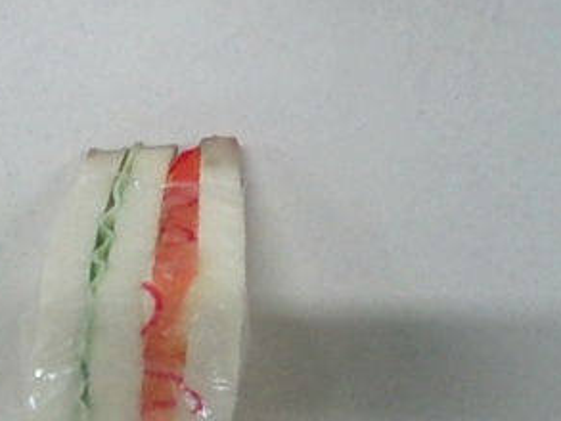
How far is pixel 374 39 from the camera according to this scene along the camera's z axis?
0.747 feet

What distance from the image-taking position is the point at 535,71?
23.2 cm

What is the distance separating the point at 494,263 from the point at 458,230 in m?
0.015

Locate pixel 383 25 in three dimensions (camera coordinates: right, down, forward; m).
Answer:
(0.029, -0.054, 0.228)

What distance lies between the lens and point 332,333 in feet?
0.747

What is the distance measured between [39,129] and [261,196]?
2.75 inches

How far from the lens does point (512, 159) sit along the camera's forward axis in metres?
0.232

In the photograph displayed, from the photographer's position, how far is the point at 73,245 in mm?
175

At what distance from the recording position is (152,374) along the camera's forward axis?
0.531 feet

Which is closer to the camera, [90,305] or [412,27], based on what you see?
[90,305]

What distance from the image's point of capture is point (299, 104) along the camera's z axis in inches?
8.89

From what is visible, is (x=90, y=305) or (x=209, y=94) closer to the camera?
(x=90, y=305)

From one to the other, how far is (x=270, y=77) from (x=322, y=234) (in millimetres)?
49

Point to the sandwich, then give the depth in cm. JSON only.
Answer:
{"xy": [133, 410], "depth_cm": 16.0}

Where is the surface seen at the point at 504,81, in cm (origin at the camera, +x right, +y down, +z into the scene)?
(6.5, -3.8, 23.1)

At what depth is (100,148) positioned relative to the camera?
21.9cm

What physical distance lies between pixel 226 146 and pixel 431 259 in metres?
0.070
